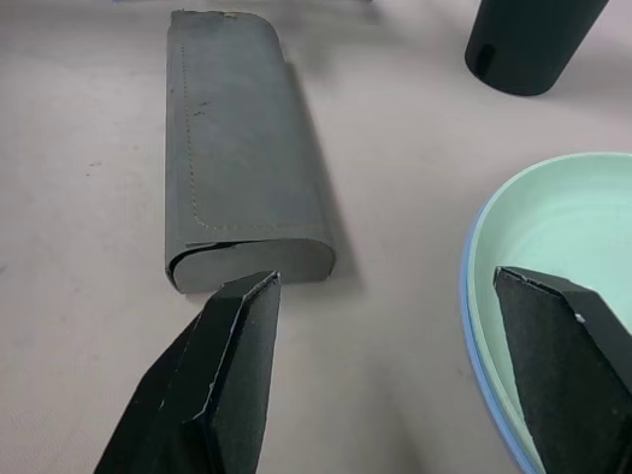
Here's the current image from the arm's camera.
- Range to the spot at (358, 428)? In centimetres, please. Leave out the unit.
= 14.4
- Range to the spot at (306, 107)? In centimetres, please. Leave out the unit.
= 24.1
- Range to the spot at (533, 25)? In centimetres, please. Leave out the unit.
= 24.1
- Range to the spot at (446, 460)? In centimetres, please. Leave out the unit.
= 14.2
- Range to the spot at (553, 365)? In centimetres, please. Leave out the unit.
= 7.6
